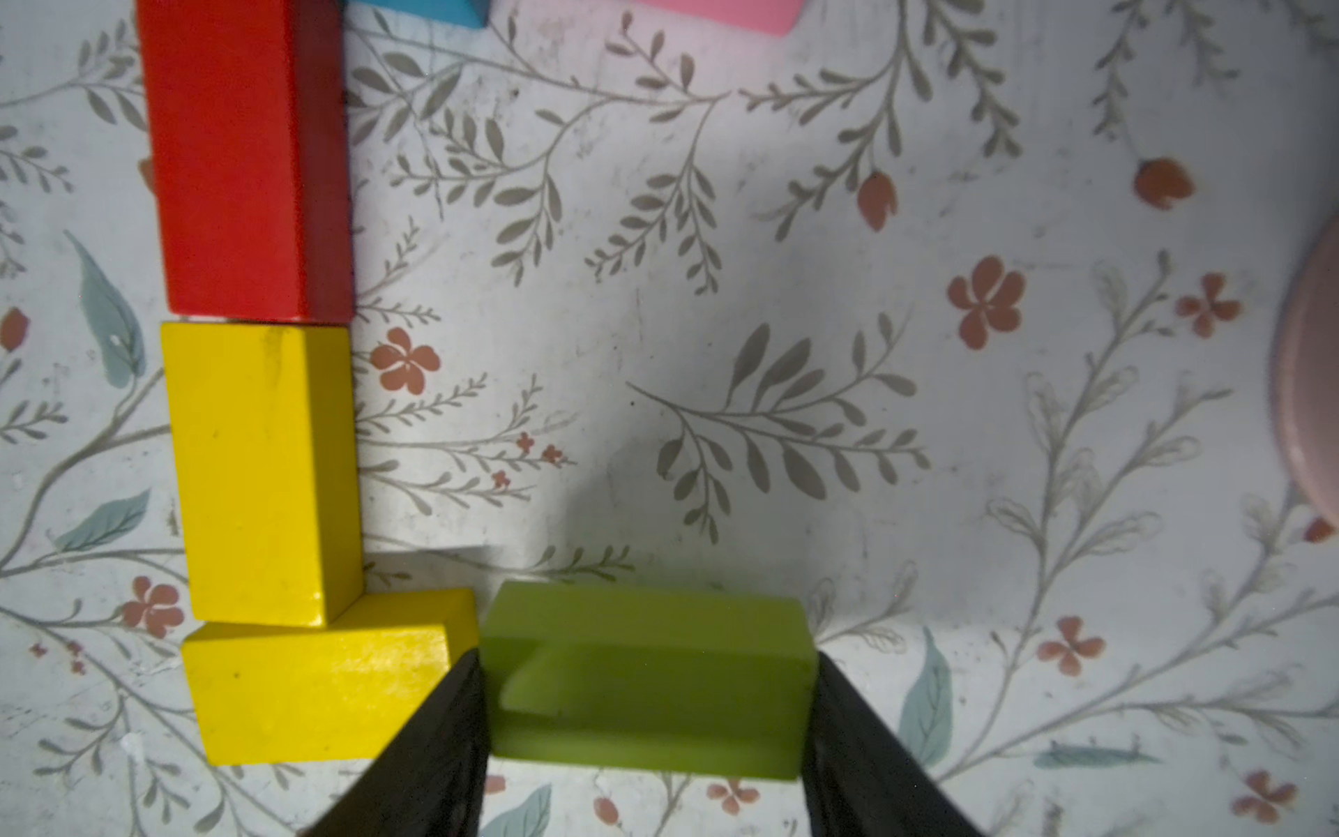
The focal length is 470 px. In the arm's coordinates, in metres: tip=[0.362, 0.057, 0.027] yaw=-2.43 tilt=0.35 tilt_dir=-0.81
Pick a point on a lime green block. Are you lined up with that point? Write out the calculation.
Lime green block: at (634, 678)
Going straight down, the gripper lands at: (652, 678)
Error right in the image: about -0.003 m
Error up in the image: about 0.008 m
Image right, in the arm's axes = (cos(yaw), sin(yaw)) = (cos(-2.43), sin(-2.43)) = (-0.757, -0.653)
Image up, in the arm's axes = (-sin(yaw), cos(yaw)) = (0.653, -0.757)
Move = error right * image right + error up * image up = -0.003 * (-0.757, -0.653) + 0.008 * (0.653, -0.757) = (0.007, -0.004) m
New position = tip + move = (0.362, 0.057) + (0.007, -0.004) = (0.369, 0.053) m
Length of the move = sqrt(0.007^2 + (-0.004)^2) = 0.008 m
Lined up (within 0.02 m)? 0.008 < 0.02, so yes
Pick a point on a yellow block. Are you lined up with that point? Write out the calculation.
Yellow block: at (258, 381)
Going straight down, the gripper lands at: (652, 678)
Error right in the image: about -0.081 m
Error up in the image: about 0.055 m
Image right, in the arm's axes = (cos(yaw), sin(yaw)) = (cos(-2.43), sin(-2.43)) = (-0.757, -0.653)
Image up, in the arm's axes = (-sin(yaw), cos(yaw)) = (0.653, -0.757)
Move = error right * image right + error up * image up = -0.081 * (-0.757, -0.653) + 0.055 * (0.653, -0.757) = (0.097, 0.011) m
New position = tip + move = (0.362, 0.057) + (0.097, 0.011) = (0.459, 0.068) m
Length of the move = sqrt(0.097^2 + 0.011^2) = 0.098 m
Lined up (within 0.02 m)? 0.098 >= 0.02, so no
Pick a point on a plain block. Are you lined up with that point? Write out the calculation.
Plain block: at (244, 65)
Going straight down, the gripper lands at: (652, 678)
Error right in the image: about -0.077 m
Error up in the image: about 0.110 m
Image right, in the arm's axes = (cos(yaw), sin(yaw)) = (cos(-2.43), sin(-2.43)) = (-0.757, -0.653)
Image up, in the arm's axes = (-sin(yaw), cos(yaw)) = (0.653, -0.757)
Move = error right * image right + error up * image up = -0.077 * (-0.757, -0.653) + 0.110 * (0.653, -0.757) = (0.130, -0.033) m
New position = tip + move = (0.362, 0.057) + (0.130, -0.033) = (0.492, 0.024) m
Length of the move = sqrt(0.130^2 + (-0.033)^2) = 0.134 m
Lined up (within 0.02 m)? 0.134 >= 0.02, so no
